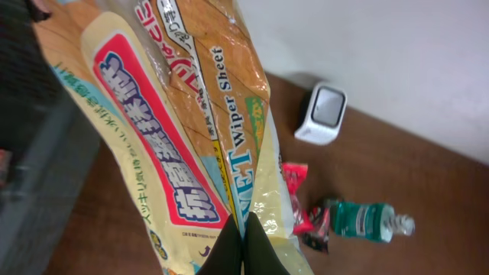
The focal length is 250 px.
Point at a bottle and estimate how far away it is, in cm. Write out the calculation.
Location: (369, 221)
Opposite edges: (331, 220), (414, 224)
Size in pixels = √((414 - 331)² + (224 - 220)²) = 83 px
True size ≈ 17.3 cm
Distance = focal length · true size / size in pixels = 250 · 17.3 / 83 = 52.1 cm
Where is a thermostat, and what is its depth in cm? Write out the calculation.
Location: (325, 102)
Opposite edges: (314, 143), (328, 86)
Size in pixels = √((328 - 314)² + (143 - 86)²) = 59 px
True size ≈ 13.4 cm
Distance = focal length · true size / size in pixels = 250 · 13.4 / 59 = 56.8 cm
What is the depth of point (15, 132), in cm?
40.3
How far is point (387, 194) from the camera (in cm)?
64.5
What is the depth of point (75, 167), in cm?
41.6
